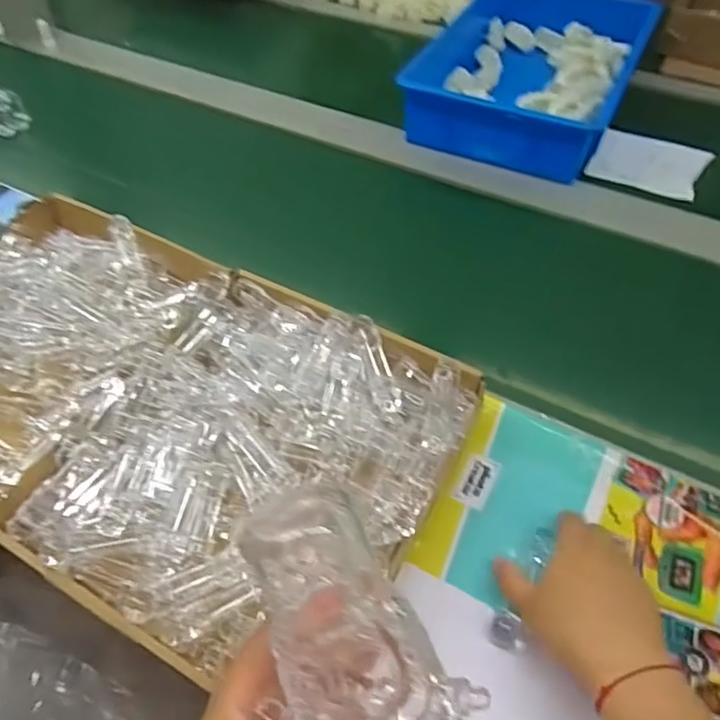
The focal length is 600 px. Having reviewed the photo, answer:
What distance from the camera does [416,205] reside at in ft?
3.140

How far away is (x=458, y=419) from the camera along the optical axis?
0.489 metres

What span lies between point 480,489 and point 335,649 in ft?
0.926

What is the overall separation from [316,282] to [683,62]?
0.718 m

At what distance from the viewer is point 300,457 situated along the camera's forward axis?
50.2cm

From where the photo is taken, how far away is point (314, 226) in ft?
3.178

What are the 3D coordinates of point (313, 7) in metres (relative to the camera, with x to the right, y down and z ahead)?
(-0.093, -0.702, 1.197)

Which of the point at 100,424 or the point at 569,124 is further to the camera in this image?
the point at 569,124

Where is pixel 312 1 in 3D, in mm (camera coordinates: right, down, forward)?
(-95, -713, 1195)

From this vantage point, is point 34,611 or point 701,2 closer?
point 34,611

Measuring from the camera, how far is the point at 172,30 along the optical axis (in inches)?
51.71

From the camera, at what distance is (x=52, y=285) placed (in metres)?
0.610

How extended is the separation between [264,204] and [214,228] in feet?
0.287

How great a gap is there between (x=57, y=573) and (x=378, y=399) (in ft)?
0.888

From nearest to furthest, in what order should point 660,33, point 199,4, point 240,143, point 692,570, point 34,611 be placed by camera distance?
point 692,570 → point 34,611 → point 240,143 → point 660,33 → point 199,4

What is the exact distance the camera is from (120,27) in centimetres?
136.3

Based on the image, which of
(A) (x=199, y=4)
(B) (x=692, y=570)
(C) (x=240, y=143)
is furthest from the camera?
(A) (x=199, y=4)

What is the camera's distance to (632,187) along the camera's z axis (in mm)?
792

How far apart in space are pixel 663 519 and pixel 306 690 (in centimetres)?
36.0

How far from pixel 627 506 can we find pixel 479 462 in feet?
0.407

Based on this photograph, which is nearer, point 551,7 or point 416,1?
point 551,7

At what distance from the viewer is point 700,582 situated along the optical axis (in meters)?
0.459

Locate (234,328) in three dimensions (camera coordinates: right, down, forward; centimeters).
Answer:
(-11.3, -2.8, 53.7)
